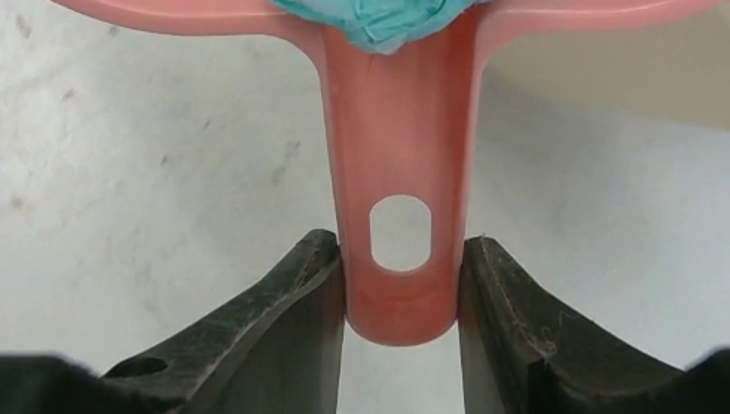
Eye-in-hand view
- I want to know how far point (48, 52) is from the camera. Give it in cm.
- around 36.1 centimeters
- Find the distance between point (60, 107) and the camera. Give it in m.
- around 0.368 meters
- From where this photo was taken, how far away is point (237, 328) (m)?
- around 0.089 meters
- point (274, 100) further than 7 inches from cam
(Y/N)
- Y
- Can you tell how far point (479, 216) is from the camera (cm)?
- around 43.1 centimeters
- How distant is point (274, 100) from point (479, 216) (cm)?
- around 15.4 centimeters
